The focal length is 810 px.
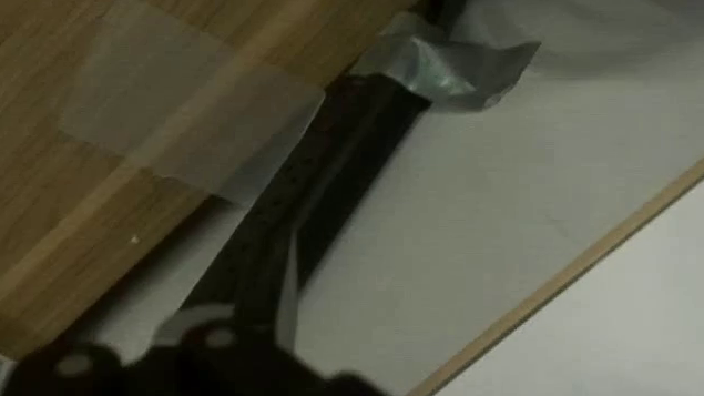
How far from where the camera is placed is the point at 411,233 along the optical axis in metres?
0.392

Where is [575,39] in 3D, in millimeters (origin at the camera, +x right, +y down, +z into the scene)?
(113, -80, 406)

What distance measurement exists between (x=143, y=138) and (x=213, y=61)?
0.215 feet

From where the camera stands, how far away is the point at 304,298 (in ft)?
1.388

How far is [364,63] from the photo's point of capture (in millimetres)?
468

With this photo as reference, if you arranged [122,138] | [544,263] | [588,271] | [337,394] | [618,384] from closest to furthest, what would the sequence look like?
1. [337,394]
2. [618,384]
3. [588,271]
4. [544,263]
5. [122,138]

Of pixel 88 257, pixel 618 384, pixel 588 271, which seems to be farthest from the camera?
pixel 88 257

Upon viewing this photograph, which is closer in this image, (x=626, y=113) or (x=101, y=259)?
(x=626, y=113)

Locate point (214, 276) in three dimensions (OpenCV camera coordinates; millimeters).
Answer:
(-72, 41, 431)

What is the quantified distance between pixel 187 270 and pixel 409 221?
186 millimetres

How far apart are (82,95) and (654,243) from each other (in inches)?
13.27

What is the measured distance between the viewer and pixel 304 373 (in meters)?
0.106

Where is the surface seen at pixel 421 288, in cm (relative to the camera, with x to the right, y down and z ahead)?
(3.1, 4.0, 36.1)

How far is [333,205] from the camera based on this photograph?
43.3 cm

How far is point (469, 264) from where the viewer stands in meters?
0.349

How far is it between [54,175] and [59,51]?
0.081 m

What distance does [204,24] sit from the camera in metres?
0.471

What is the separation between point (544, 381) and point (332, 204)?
177 mm

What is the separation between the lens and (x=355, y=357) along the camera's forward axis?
361 millimetres

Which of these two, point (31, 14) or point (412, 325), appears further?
point (31, 14)

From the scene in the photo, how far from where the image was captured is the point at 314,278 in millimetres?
429

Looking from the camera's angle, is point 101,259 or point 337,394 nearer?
point 337,394

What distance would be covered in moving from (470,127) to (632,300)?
15.7 centimetres
